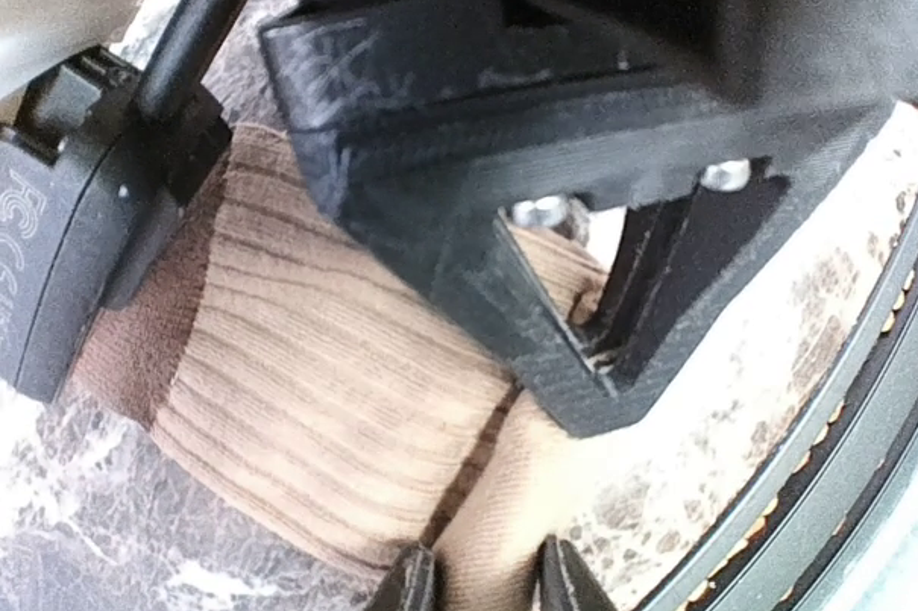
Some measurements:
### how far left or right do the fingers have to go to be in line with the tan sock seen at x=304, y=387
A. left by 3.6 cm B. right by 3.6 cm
A. left by 3.6 cm

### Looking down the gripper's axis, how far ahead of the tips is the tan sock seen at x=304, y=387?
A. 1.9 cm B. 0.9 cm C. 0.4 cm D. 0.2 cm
A. 1.9 cm

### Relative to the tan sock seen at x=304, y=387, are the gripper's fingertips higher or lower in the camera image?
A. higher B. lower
B. lower

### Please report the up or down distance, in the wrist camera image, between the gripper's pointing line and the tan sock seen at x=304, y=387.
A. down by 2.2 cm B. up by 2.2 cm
B. up by 2.2 cm

